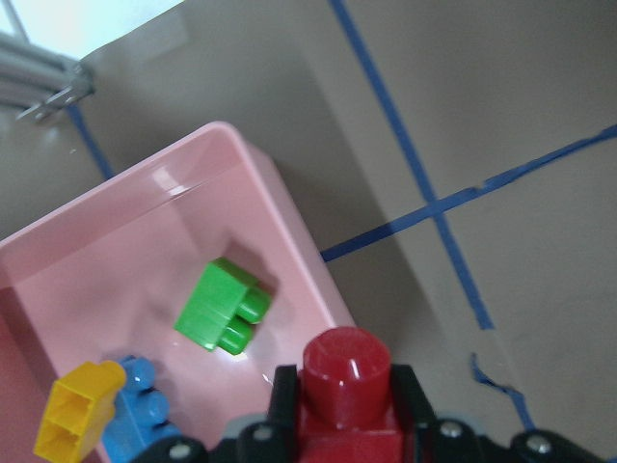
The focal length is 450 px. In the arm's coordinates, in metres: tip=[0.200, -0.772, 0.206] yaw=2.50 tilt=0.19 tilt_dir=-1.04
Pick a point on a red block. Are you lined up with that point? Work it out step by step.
Red block: pixel (348, 382)
Where the gripper would land: (343, 392)
Gap right in the picture: about 0.005 m
Gap up in the picture: about 0.015 m
Picture right, in the arm's axes = (cos(yaw), sin(yaw)) = (cos(2.50), sin(2.50)) = (-0.801, 0.598)
Picture up, in the arm's axes = (-sin(yaw), cos(yaw)) = (-0.598, -0.801)
Move = gap right * picture right + gap up * picture up = 0.005 * (-0.801, 0.598) + 0.015 * (-0.598, -0.801) = (-0.013, -0.009) m
New position = tip + move = (0.200, -0.772) + (-0.013, -0.009) = (0.187, -0.781) m
Distance to move = sqrt((-0.013)^2 + (-0.009)^2) = 0.016 m
Lined up (within 0.02 m)? 0.016 < 0.02, so yes
